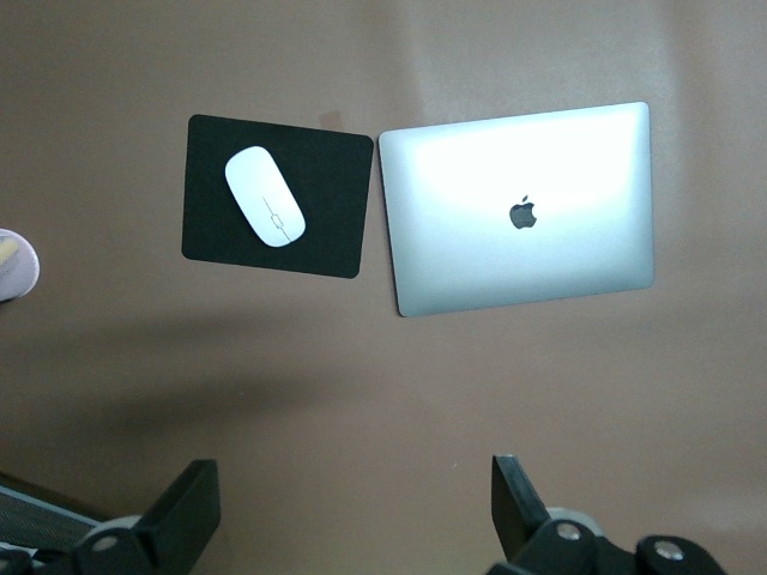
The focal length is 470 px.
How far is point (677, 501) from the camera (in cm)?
59.8
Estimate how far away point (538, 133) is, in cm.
51.7
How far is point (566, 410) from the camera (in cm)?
57.4
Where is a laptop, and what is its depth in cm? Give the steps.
Pixel: (523, 209)
Edge pixels: (389, 225), (650, 195)
Size in the image = √((650 − 389)² + (225 − 195)²) = 263 px
Real size ≈ 30.2 cm
Distance from the camera = focal length × real size ÷ size in the image = 470 × 30.2 ÷ 263 = 54.0 cm
